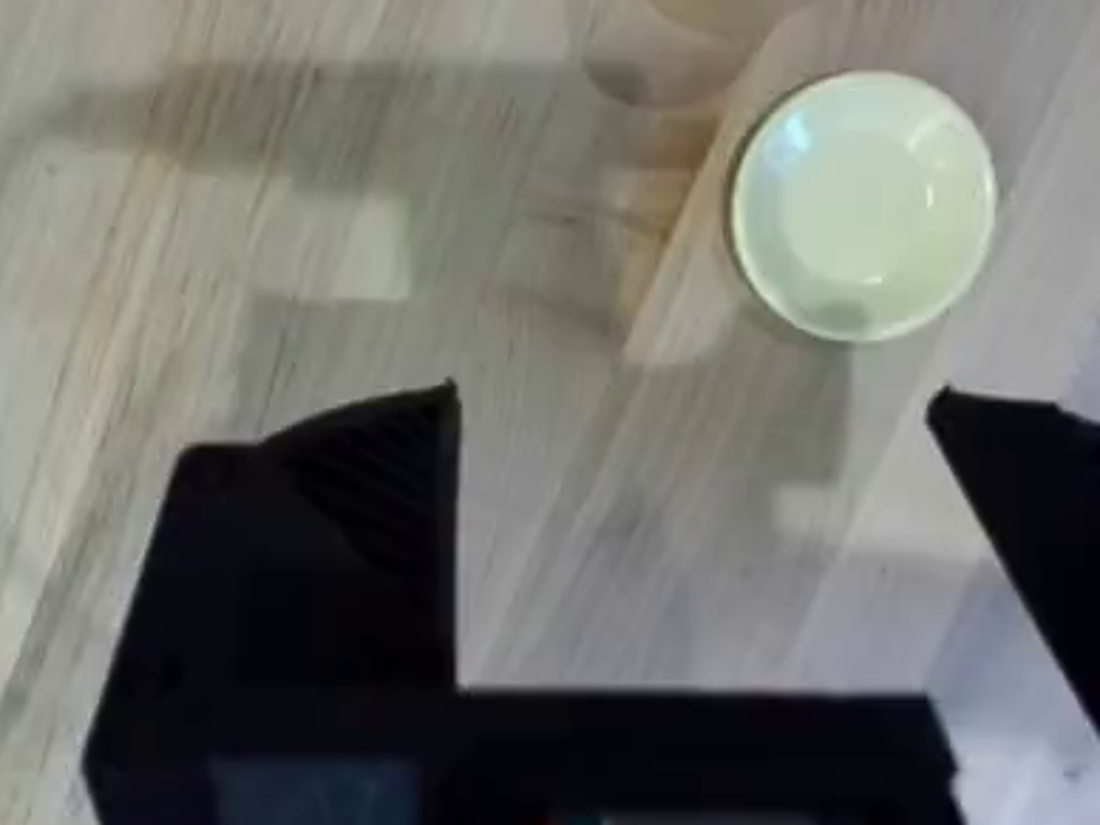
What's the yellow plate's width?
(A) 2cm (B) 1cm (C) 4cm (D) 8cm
(D)

